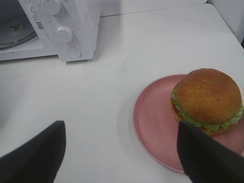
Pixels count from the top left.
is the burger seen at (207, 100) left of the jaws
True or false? false
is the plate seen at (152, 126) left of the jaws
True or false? false
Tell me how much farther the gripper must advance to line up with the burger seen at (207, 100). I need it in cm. 16.9 centimetres or so.
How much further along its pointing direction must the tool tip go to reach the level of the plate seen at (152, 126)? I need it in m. Estimated 0.224 metres.
